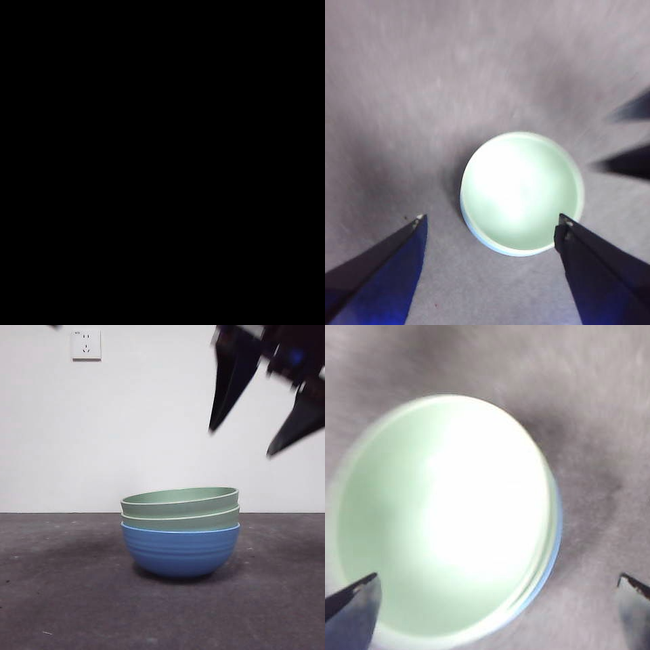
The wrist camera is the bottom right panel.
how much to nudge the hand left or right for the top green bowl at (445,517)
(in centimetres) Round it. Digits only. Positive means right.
-4

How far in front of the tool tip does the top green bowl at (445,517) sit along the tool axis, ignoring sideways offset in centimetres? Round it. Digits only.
16

